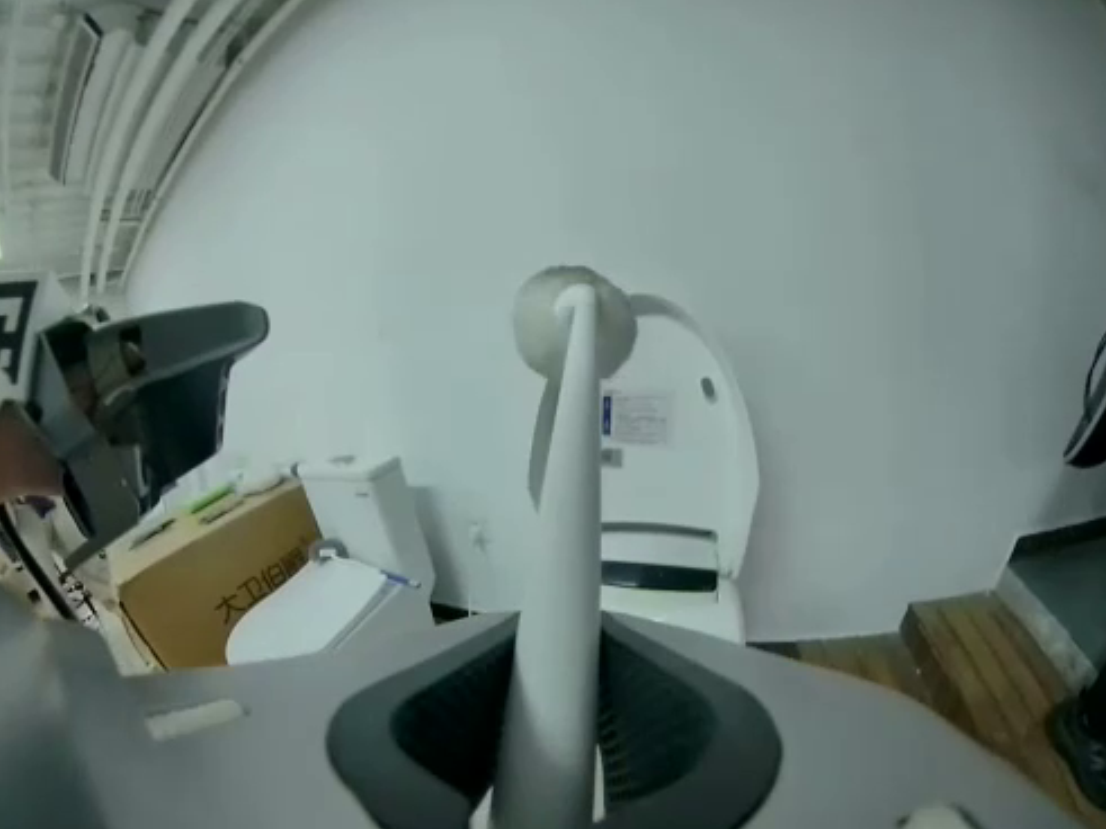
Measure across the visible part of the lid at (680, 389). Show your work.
Real span ≈ 43.8 cm
Endpoints: (680, 309), (680, 535)
Span in pixels = 535 − 309 = 226 px
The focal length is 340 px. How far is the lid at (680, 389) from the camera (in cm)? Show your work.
Depth = focal length × real span ÷ span in pixels = 340 × 43.8 ÷ 226 = 65.9 cm
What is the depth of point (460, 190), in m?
0.666
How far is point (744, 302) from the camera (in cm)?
58.0
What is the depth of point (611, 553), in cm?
66.0
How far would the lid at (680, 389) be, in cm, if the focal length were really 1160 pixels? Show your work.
Depth = focal length × real span ÷ span in pixels = 1160 × 43.8 ÷ 226 = 224.8 cm
